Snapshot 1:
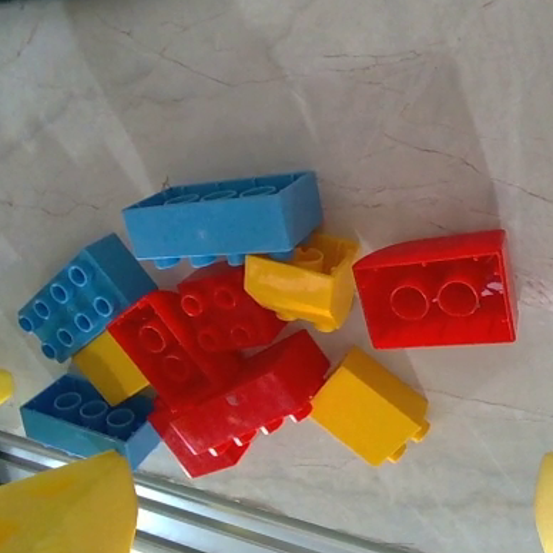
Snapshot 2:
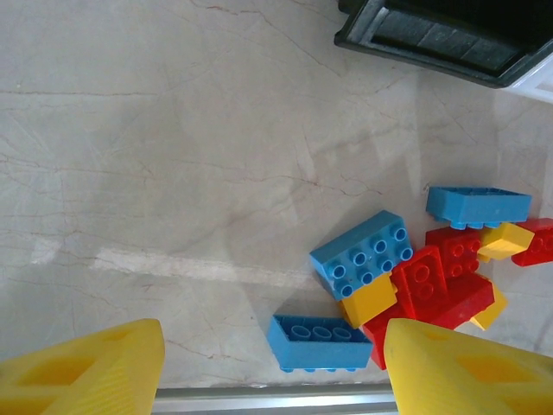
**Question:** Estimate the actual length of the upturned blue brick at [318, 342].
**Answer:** Approximately 67 millimeters.

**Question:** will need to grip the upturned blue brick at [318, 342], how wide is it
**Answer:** Around 36 millimeters across.

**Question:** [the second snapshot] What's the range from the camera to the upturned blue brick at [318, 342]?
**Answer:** About 212 millimeters.

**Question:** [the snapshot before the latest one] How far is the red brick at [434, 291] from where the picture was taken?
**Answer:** Roughly 181 millimeters from the viewpoint.

